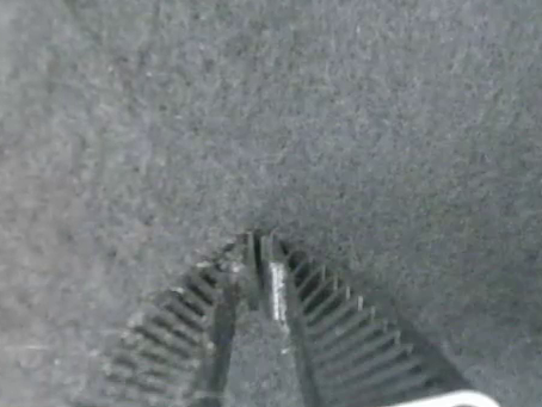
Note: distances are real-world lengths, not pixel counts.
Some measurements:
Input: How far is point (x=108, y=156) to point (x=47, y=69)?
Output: ~2.1 centimeters
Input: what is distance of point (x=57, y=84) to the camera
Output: ~11.1 centimeters
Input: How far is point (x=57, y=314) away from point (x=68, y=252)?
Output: ~1.6 centimeters
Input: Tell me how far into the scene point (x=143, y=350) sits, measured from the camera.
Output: ~9.0 centimeters
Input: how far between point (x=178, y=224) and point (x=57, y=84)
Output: ~3.8 centimeters
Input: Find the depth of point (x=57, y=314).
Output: ~12.8 centimeters
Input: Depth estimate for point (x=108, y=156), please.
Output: ~11.6 centimeters
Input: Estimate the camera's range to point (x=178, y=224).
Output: ~12.0 centimeters
